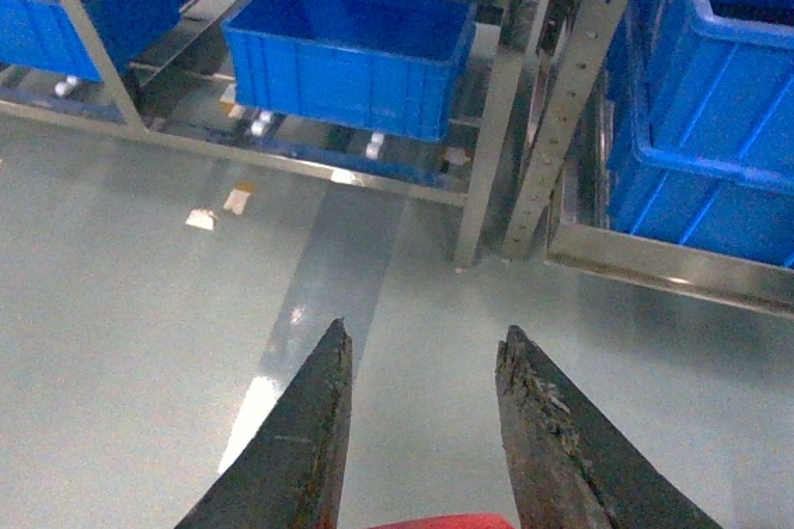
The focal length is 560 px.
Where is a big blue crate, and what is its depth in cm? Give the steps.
Pixel: (358, 56)
Edges: (226, 33), (458, 74)
Size in pixels = √((458 − 226)² + (74 − 33)²) = 236 px
Physical size ≈ 41.3 cm
Distance from the camera = focal length × physical size ÷ size in pixels = 560 × 41.3 ÷ 236 = 98.0 cm
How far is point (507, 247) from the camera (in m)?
1.13
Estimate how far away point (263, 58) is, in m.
1.00
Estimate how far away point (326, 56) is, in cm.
96.4
